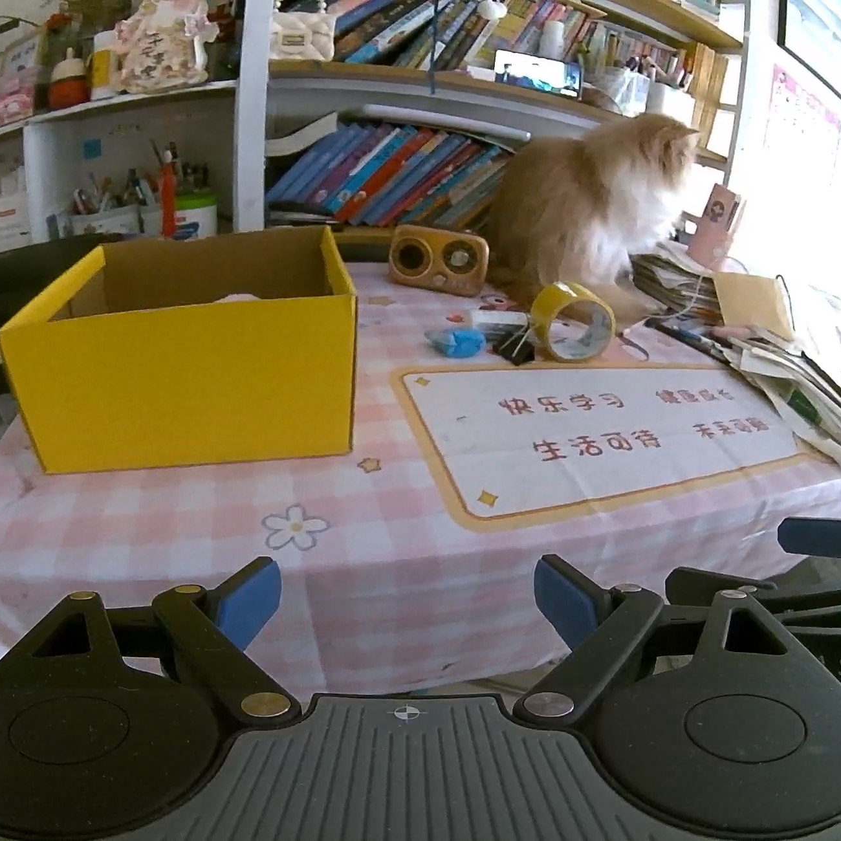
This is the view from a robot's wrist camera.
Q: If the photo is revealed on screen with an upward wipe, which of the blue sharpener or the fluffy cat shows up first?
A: the blue sharpener
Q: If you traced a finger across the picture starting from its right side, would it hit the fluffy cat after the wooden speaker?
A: no
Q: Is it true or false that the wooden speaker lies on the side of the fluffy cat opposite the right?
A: true
